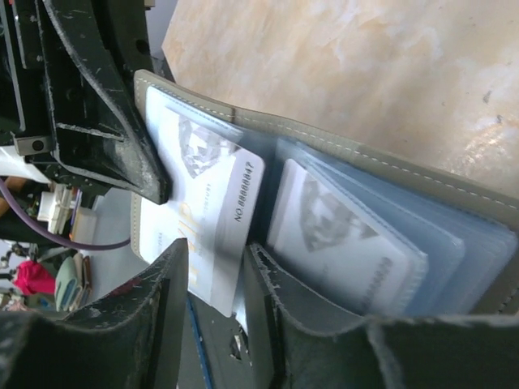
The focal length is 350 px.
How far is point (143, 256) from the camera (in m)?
0.19
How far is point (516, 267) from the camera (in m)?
0.10
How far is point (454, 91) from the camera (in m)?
0.16
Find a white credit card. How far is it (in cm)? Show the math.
Location: (335, 245)
Opposite edges: (275, 205), (412, 296)
Size in the image = sqrt((412 - 275)^2 + (296 - 205)^2) = 164 px
Actual size ≈ 4.9 cm
Depth = focal length * actual size / size in the image = 350 * 4.9 / 164 = 10.5 cm
